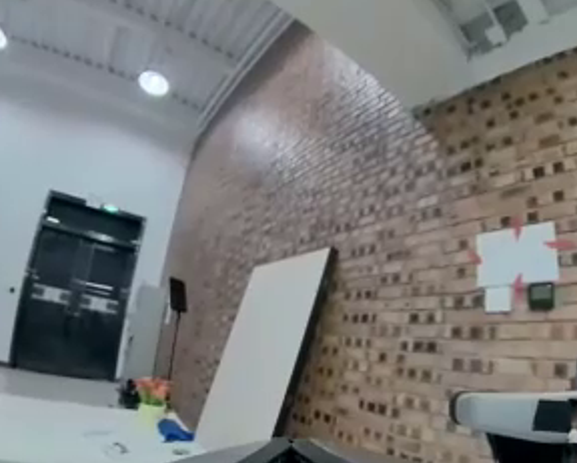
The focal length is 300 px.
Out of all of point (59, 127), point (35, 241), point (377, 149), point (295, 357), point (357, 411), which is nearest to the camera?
point (357, 411)

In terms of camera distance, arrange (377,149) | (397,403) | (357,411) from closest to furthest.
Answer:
(397,403) → (357,411) → (377,149)

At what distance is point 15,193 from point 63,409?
18.357 feet

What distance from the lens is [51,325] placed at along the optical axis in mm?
4461

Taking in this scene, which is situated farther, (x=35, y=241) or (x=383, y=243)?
(x=35, y=241)

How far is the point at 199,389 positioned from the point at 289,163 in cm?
242.4

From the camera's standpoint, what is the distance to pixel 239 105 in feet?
15.74

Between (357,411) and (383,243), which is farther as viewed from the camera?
(383,243)

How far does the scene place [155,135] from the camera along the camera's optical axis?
6435 millimetres

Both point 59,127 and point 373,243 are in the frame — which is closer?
point 373,243

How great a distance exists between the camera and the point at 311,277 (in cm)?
176.2

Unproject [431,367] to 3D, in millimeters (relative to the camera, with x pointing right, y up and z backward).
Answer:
(591, -537, -1077)

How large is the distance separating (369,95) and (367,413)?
6.554 ft

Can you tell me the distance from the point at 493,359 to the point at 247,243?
2.30 metres

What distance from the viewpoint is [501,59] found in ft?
4.08

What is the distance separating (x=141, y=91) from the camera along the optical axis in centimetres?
629.0

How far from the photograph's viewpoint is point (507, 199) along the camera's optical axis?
107.0 cm

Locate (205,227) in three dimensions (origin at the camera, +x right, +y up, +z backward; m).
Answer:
(-1.153, 0.073, -4.156)

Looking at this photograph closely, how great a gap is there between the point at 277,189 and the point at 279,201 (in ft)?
0.49

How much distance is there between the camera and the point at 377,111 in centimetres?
192.8

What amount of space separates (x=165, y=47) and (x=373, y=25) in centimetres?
552.2

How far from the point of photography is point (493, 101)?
49.15 inches

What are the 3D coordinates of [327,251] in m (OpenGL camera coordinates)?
(0.230, -0.115, -1.772)
